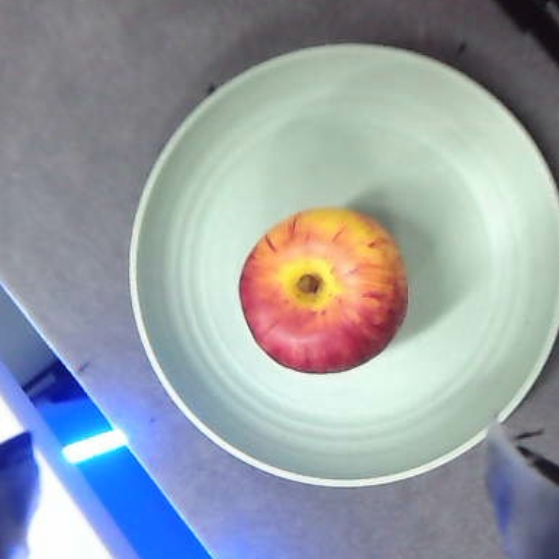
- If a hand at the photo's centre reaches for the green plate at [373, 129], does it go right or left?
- right
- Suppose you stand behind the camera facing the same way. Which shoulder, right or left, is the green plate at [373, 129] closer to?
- right
